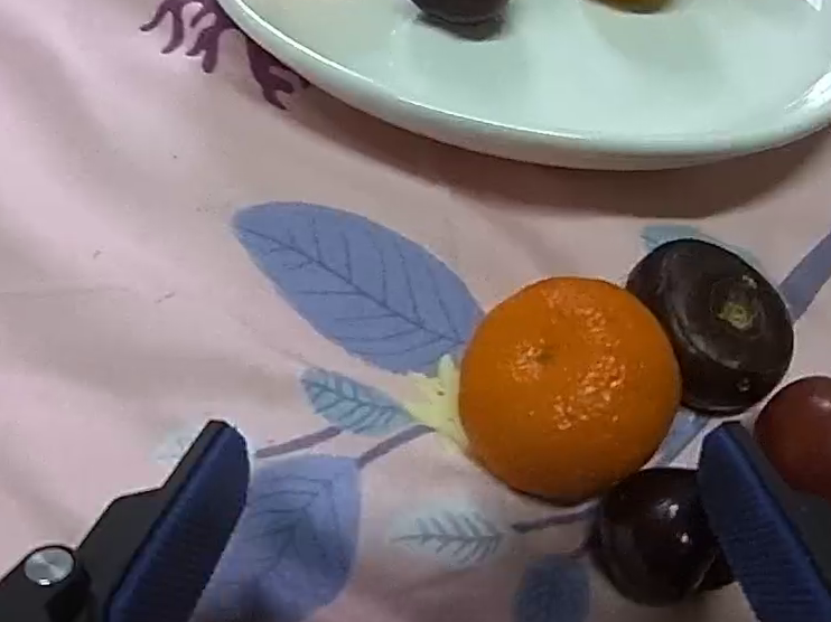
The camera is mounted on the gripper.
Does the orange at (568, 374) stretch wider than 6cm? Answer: Nope.
